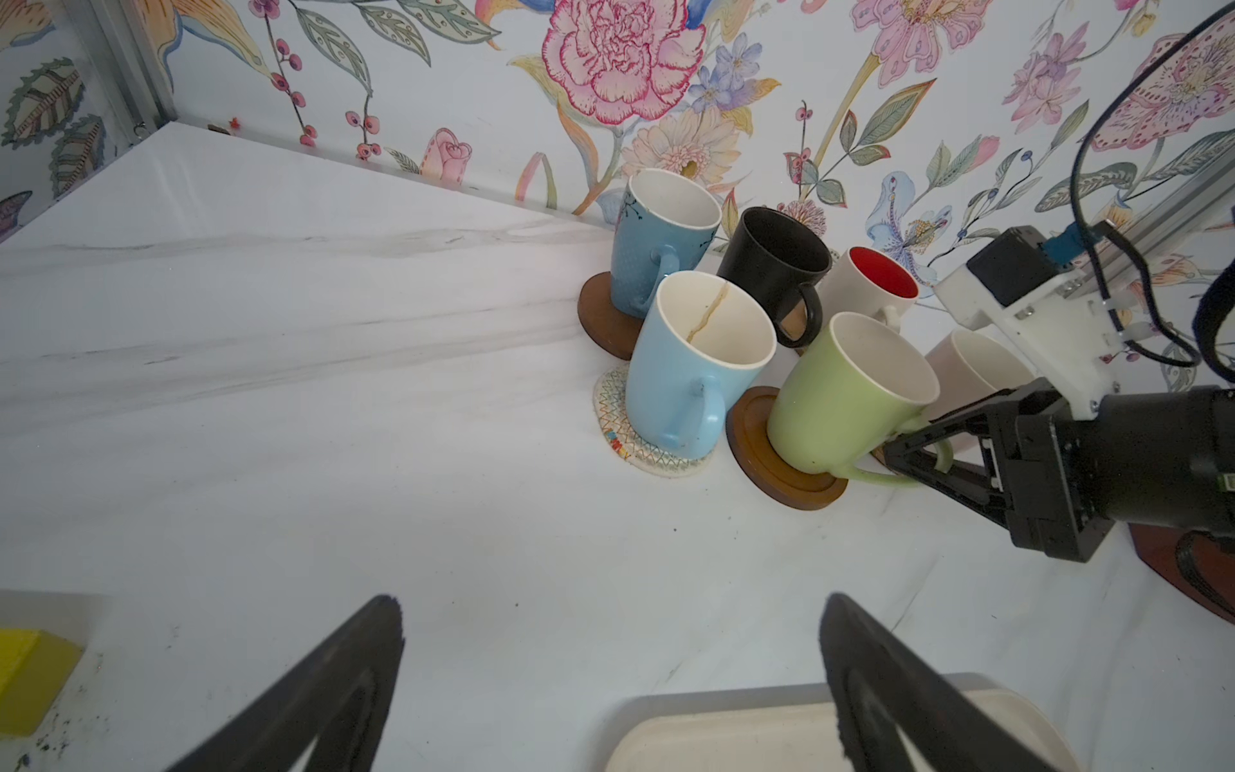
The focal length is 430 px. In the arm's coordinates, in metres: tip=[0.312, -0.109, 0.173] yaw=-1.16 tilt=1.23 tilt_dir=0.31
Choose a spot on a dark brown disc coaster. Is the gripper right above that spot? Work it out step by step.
Dark brown disc coaster: pixel (778, 470)
Going straight down, the gripper lands at: (515, 723)
Error right in the image ≈ 0.184 m
Error up in the image ≈ 0.157 m
Image right, in the arm's axes = (cos(yaw), sin(yaw)) = (cos(-1.16), sin(-1.16)) = (0.399, -0.917)
Image up, in the arm's axes = (-sin(yaw), cos(yaw)) = (0.917, 0.399)
Move = error right × image right + error up × image up = 0.184 × (0.399, -0.917) + 0.157 × (0.917, 0.399) = (0.217, -0.106) m
Target = tip + move = (0.312, -0.109) + (0.217, -0.106) = (0.529, -0.215) m
Distance to move = √(0.217² + (-0.106)²) = 0.242 m
Lined up (within 0.02 m)? 0.242 ≥ 0.02, so no
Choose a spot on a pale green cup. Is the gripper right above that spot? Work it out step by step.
Pale green cup: pixel (845, 401)
Going straight down, the gripper lands at: (515, 723)
Error right in the image ≈ 0.184 m
Error up in the image ≈ 0.159 m
Image right, in the arm's axes = (cos(yaw), sin(yaw)) = (cos(-1.16), sin(-1.16)) = (0.399, -0.917)
Image up, in the arm's axes = (-sin(yaw), cos(yaw)) = (0.917, 0.399)
Move = error right × image right + error up × image up = 0.184 × (0.399, -0.917) + 0.159 × (0.917, 0.399) = (0.219, -0.105) m
Target = tip + move = (0.312, -0.109) + (0.219, -0.105) = (0.531, -0.214) m
Distance to move = √(0.219² + (-0.105)²) = 0.243 m
Lined up (within 0.02 m)? 0.243 ≥ 0.02, so no
